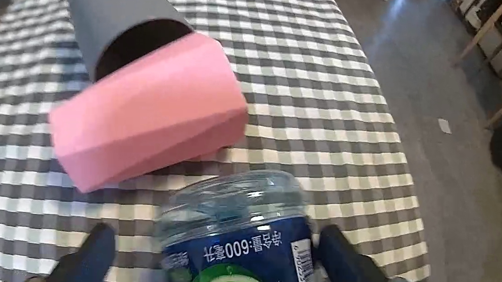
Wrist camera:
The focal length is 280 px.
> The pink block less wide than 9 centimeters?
Yes
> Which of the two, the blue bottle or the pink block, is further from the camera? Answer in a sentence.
Out of the blue bottle and the pink block, the one further from the camera is the pink block.
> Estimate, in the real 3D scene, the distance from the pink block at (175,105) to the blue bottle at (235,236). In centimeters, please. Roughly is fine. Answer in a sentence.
The segment joining the pink block at (175,105) and the blue bottle at (235,236) has a length of 7 centimeters.
